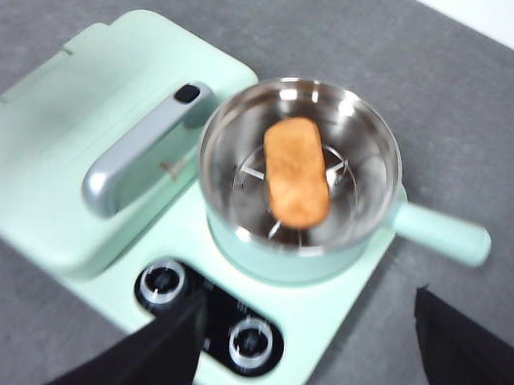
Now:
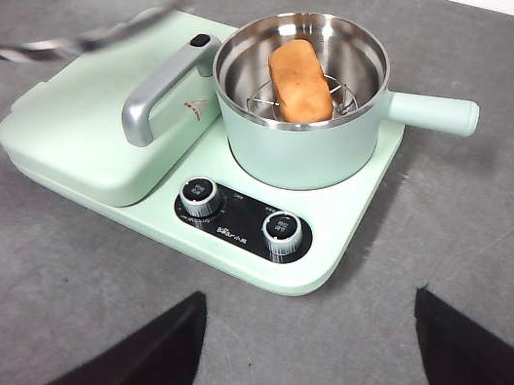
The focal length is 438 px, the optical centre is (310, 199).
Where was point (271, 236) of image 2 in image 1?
[237, 351]
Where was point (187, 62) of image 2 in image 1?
[168, 123]
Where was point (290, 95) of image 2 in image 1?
[282, 194]
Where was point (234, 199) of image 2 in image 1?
[203, 289]
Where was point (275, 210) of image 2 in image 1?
[246, 311]
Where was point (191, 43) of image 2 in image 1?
[176, 95]
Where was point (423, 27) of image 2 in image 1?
[446, 65]
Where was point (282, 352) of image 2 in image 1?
out of view
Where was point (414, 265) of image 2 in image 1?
[386, 373]
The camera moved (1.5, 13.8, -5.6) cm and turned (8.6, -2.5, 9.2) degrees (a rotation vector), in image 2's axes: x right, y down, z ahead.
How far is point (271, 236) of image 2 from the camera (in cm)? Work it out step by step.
Match in image 1: (237, 351)
Lens distortion: small
With the camera's turn undone = (237, 351) rotated by (-8.6, 2.5, -9.2) degrees = (284, 437)
Disparity in y = 437 - 236 = 201 px
Pixels from centre = 437 - 199 = 238 px
Depth = (focal length · move down - pixels from centre · move ahead) / disparity = (438 · 13.8 - 238 · (-5.6)) / 201 = (6044.4 - (-1332.8)) / 201 = 7377.2 / 201 = 36.7 cm
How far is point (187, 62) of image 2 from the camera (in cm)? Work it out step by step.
Match in image 1: (168, 123)
Lens distortion: small
With the camera's turn undone = (168, 123) rotated by (-8.6, 2.5, -9.2) degrees = (185, 211)
Disparity in y = 211 - 62 = 149 px
Pixels from centre = 211 - 199 = 12 px
Depth = (focal length · move down - pixels from centre · move ahead) / disparity = (438 · 13.8 - 12 · (-5.6)) / 149 = (6044.4 - (-67.2)) / 149 = 6111.6 / 149 = 41.0 cm
